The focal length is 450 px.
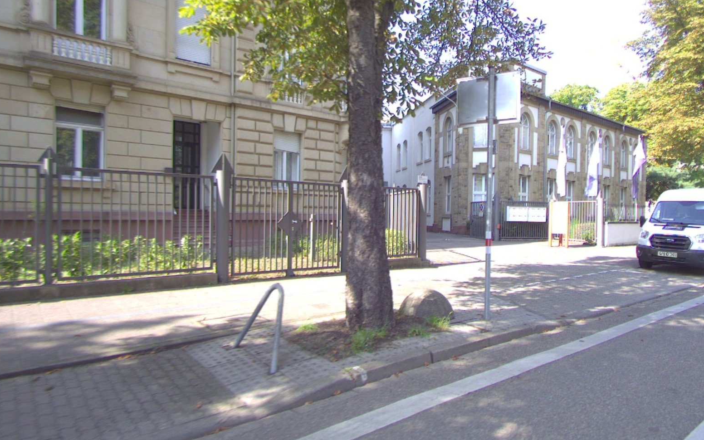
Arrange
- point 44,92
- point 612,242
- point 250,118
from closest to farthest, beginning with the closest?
1. point 44,92
2. point 250,118
3. point 612,242

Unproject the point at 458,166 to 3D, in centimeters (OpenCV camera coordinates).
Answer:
(607, -294, 2546)

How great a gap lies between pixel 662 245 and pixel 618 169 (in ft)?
77.9

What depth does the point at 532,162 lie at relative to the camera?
26.0 meters

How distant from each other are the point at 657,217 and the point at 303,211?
35.5 ft

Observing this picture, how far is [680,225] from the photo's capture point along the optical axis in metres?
12.2

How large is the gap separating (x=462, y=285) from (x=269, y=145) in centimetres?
897

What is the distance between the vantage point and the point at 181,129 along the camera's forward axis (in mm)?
15754

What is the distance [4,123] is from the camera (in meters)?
11.3

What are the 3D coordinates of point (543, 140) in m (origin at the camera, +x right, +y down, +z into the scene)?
(11.48, -4.58, 26.53)

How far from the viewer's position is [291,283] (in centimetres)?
868

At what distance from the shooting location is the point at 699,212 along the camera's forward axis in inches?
525

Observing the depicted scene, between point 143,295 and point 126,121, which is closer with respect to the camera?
point 143,295

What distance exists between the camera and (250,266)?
34.9ft

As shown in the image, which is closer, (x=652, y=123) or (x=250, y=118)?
(x=250, y=118)

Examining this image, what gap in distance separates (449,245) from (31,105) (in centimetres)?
1362

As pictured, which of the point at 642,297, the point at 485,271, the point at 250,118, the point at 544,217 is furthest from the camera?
the point at 544,217

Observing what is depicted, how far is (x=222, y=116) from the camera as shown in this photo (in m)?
14.5

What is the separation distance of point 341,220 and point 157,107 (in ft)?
25.2

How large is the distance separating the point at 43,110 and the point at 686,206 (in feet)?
60.9

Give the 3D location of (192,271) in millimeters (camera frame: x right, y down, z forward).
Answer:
(-2962, 928, 8491)

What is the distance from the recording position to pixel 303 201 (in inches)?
380
